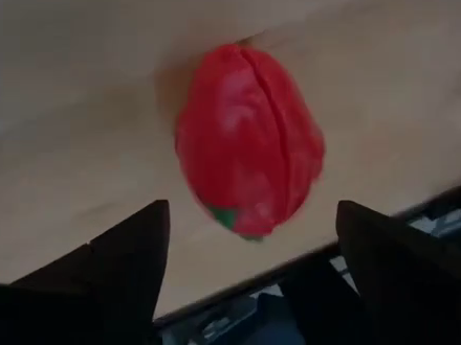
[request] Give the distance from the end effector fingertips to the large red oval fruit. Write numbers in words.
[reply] Three centimetres
